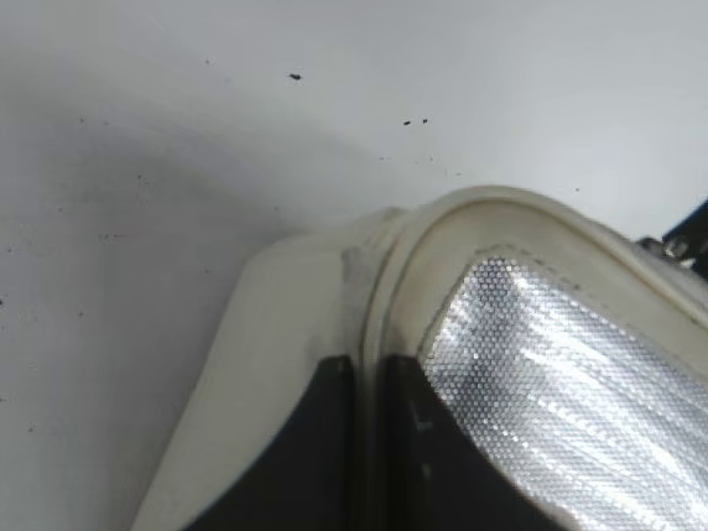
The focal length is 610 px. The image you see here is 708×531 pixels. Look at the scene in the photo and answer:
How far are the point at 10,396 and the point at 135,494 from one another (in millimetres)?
57

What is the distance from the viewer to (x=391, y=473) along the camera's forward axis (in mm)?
101

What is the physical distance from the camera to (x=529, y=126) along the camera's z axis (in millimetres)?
285

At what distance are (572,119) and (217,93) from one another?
16.7cm

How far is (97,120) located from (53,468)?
0.128m

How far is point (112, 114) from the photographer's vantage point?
0.766ft

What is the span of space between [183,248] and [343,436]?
16.4cm

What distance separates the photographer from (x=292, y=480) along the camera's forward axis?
0.257ft

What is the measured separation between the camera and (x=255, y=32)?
25.1 centimetres

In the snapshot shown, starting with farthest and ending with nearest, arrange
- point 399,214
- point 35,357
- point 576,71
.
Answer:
point 576,71 → point 399,214 → point 35,357

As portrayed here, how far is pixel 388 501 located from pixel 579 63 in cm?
25.7

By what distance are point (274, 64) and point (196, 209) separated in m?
0.069

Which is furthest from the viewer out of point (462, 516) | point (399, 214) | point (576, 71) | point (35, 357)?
point (576, 71)

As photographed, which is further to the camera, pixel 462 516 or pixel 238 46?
pixel 238 46

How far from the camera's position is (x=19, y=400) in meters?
0.221

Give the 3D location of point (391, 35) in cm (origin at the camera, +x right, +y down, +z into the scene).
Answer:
(1.7, -10.2, 26.7)

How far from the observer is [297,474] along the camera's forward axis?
0.080 meters

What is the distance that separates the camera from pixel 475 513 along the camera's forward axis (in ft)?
0.233

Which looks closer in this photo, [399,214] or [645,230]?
[399,214]

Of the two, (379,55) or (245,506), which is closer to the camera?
(245,506)

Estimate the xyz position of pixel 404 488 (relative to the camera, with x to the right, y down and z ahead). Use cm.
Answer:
(0.7, 3.1, 8.7)

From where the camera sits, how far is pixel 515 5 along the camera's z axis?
0.285m

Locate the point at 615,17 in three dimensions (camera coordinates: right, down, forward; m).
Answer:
(0.130, -0.123, 0.301)
